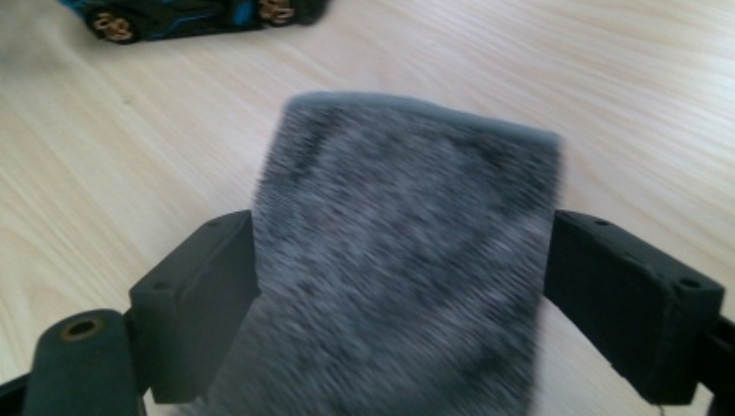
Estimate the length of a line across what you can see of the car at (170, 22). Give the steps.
True span ~ 12.6 cm
Endpoints: (84, 22), (314, 22)
Apparent span = 314 - 84 = 230 px
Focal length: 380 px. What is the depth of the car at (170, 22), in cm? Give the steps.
Distance = focal length * true span / apparent span = 380 * 12.6 / 230 = 20.8 cm
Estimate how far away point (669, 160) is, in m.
0.162
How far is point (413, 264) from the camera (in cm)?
14.0
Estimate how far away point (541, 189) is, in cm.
15.8
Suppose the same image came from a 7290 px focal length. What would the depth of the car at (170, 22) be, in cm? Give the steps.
Distance = focal length * true span / apparent span = 7290 * 12.6 / 230 = 399.4 cm
